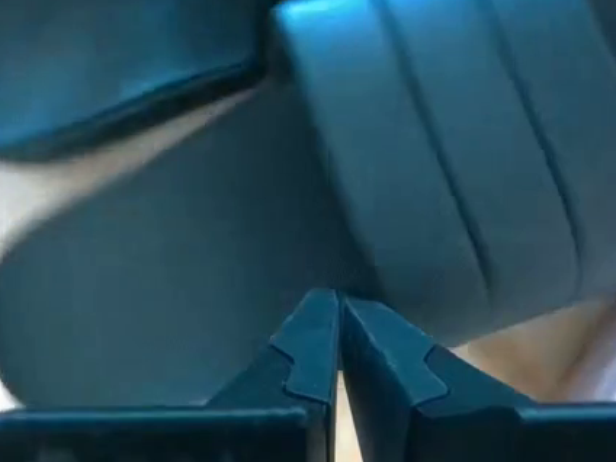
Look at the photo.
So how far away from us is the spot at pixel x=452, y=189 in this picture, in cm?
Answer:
9.7cm
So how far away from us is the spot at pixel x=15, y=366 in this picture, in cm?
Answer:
14.5cm
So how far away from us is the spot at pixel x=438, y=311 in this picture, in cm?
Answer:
10.2cm
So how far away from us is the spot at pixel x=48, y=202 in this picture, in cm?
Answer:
18.4cm
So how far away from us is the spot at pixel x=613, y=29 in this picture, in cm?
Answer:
11.9cm
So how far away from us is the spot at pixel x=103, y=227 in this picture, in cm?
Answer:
14.2cm
